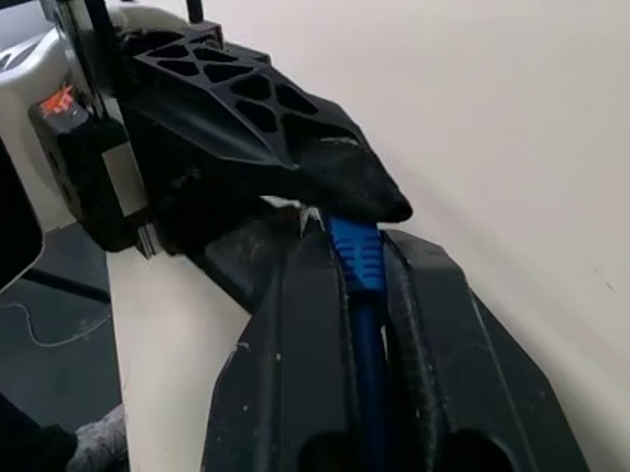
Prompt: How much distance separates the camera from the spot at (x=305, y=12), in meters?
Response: 0.390 m

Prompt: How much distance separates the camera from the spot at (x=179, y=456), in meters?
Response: 0.213 m

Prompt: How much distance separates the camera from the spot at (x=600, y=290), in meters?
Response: 0.180 m

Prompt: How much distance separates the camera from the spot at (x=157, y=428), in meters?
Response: 0.223 m

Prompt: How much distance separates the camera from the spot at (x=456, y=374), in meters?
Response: 0.065 m

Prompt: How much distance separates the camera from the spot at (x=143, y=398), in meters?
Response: 0.234 m

